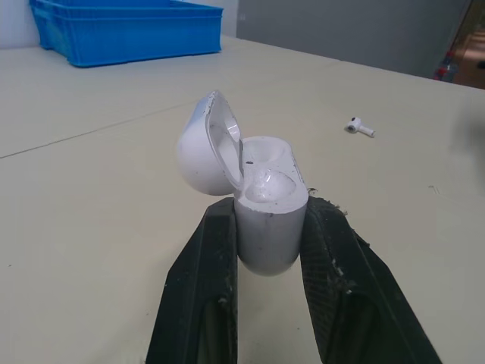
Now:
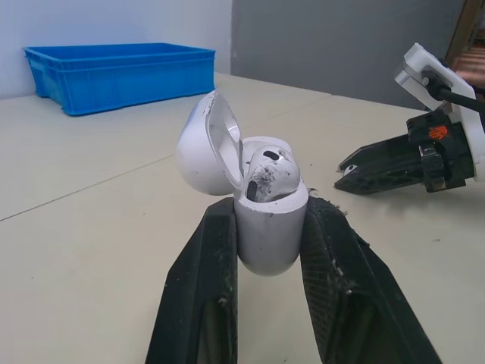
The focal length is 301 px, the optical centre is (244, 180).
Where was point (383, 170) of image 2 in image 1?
moved
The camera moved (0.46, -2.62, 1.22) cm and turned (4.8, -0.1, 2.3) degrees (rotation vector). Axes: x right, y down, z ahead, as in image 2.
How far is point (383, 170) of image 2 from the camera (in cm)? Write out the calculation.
Match in image 1: it moved, so can't triangulate
Depth by eye ≈ 25.6 cm
